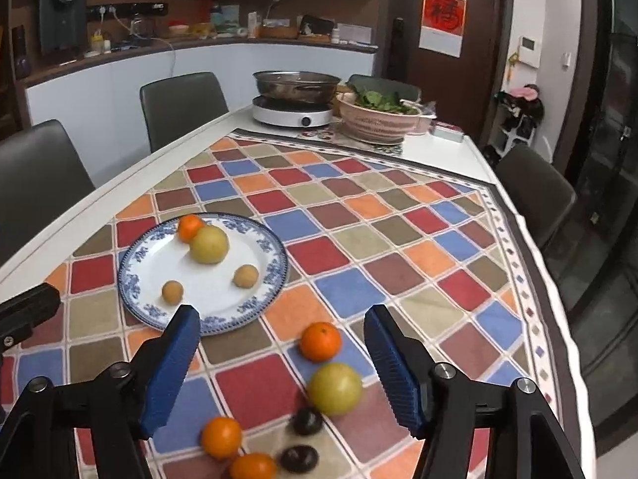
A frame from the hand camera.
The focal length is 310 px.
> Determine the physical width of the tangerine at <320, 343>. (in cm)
About 4.0 centimetres
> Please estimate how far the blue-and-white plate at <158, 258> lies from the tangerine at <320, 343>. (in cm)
About 24.2 centimetres
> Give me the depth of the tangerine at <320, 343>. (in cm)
About 26.9 centimetres
